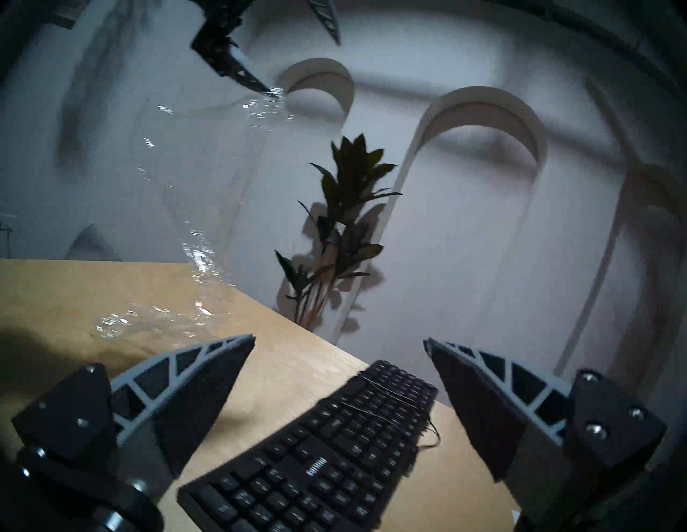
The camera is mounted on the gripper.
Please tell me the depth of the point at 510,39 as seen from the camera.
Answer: Close to 136.9 cm.
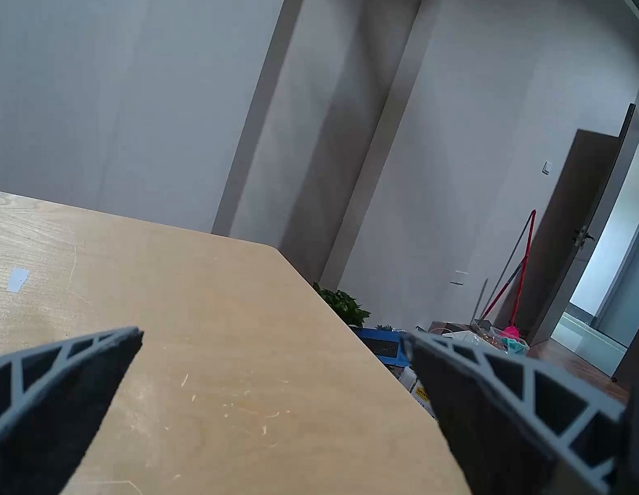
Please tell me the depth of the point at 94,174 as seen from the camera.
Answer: Close to 162.9 cm.
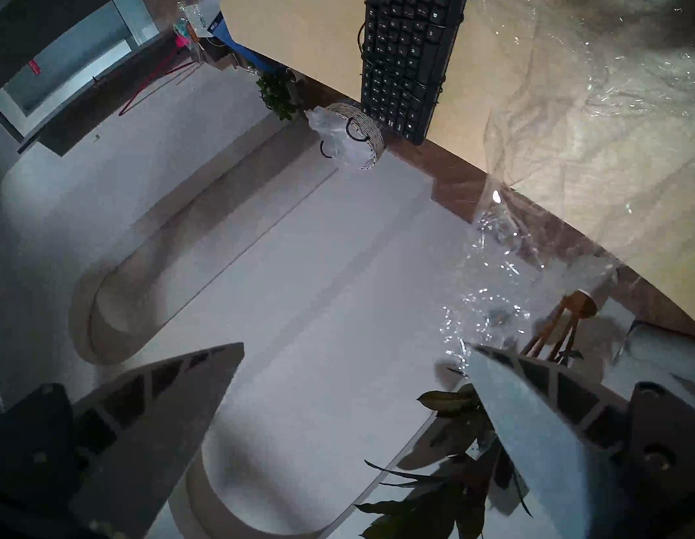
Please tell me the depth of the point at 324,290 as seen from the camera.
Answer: Close to 166.4 cm.
